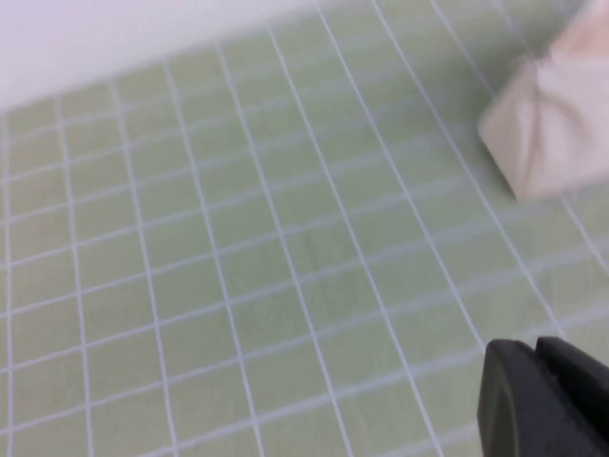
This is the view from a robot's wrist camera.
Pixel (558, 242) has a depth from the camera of 392 mm.
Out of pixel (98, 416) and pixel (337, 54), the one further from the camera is pixel (337, 54).
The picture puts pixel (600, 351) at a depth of 349 mm.
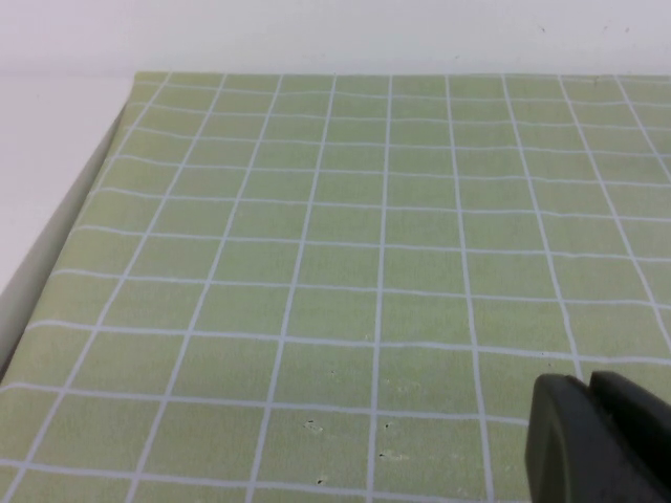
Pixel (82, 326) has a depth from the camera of 309 mm.
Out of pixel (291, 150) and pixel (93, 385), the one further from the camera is pixel (291, 150).
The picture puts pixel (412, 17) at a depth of 494 mm.
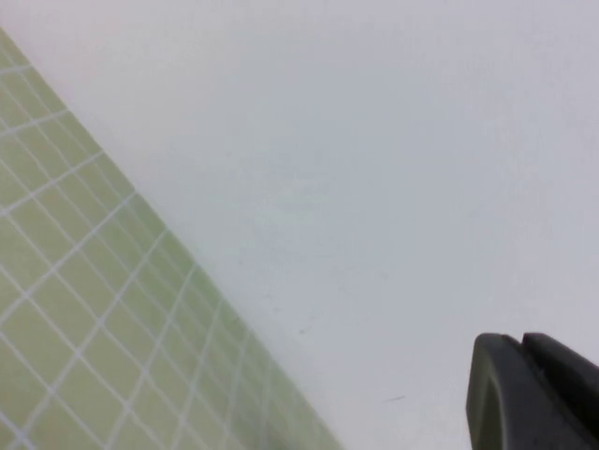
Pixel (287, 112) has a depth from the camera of 395 mm.
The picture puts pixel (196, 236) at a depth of 446 mm.
